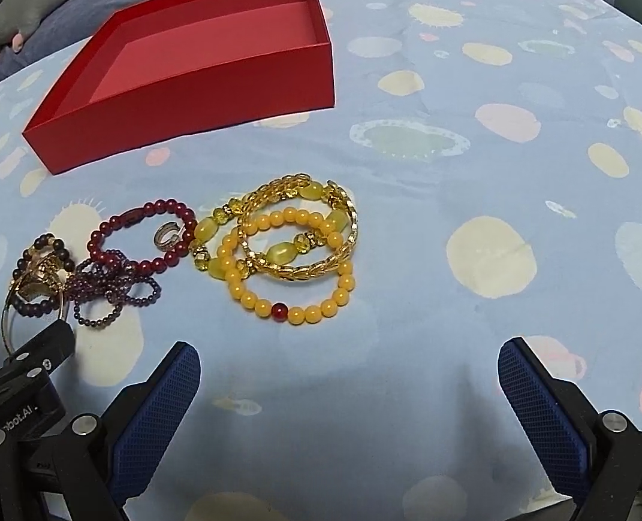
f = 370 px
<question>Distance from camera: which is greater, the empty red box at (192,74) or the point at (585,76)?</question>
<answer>I'd go with the point at (585,76).</answer>
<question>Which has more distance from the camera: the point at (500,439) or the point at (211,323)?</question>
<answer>The point at (211,323) is deeper.</answer>
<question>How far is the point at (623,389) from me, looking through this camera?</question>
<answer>Close to 12.3 cm.</answer>
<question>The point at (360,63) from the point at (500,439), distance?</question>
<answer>About 27.9 cm.</answer>
